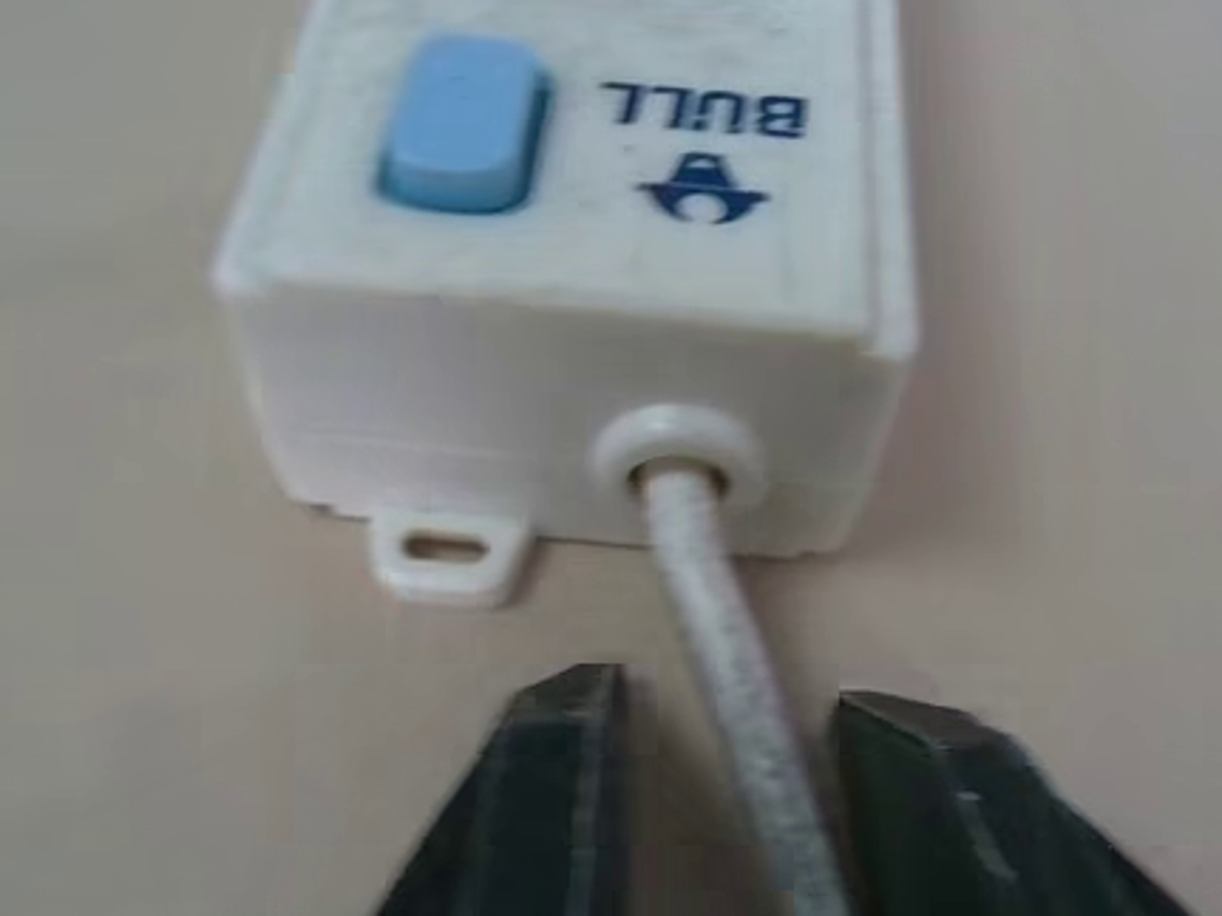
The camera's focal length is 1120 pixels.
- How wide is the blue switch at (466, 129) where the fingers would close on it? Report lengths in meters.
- That'd be about 0.013 metres.
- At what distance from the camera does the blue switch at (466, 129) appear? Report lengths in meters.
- It's roughly 0.100 metres from the lens.
